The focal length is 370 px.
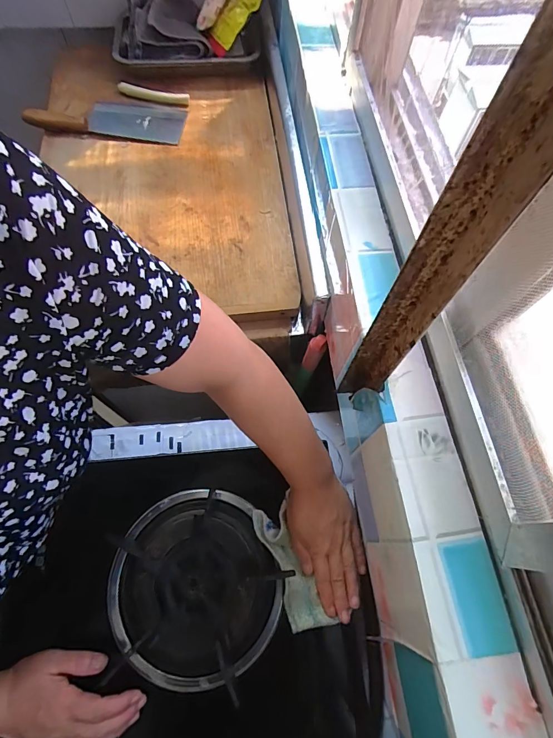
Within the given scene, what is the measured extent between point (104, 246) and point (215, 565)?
15.29 inches

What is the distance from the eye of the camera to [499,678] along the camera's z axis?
0.889 ft

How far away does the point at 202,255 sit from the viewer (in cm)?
61.3

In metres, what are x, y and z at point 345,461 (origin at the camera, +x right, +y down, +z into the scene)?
(0.112, 0.150, 0.599)

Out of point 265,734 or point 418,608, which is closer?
point 418,608

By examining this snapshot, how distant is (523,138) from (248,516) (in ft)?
1.512

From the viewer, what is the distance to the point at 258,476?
71.3 cm

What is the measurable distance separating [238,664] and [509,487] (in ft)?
1.193

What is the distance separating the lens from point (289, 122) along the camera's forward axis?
24.91 inches

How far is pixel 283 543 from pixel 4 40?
4.070 feet

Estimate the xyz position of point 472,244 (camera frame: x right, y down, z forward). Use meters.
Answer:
(0.102, -0.065, 0.192)

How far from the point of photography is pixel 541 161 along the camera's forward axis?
14.6 centimetres

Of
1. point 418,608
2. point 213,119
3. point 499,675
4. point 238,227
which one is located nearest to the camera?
point 499,675

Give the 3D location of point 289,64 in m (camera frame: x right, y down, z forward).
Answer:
(0.024, -0.579, 0.705)

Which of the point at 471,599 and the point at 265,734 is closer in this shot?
the point at 471,599

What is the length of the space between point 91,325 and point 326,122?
46.0 centimetres

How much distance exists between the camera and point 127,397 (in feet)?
2.371

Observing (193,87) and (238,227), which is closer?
(238,227)

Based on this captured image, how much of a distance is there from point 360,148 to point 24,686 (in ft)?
2.367

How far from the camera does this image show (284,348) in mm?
599

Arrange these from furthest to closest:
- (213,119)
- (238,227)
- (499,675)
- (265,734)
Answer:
(265,734) → (213,119) → (238,227) → (499,675)

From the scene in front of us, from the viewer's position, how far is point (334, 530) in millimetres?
458

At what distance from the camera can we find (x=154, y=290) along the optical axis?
0.881 feet
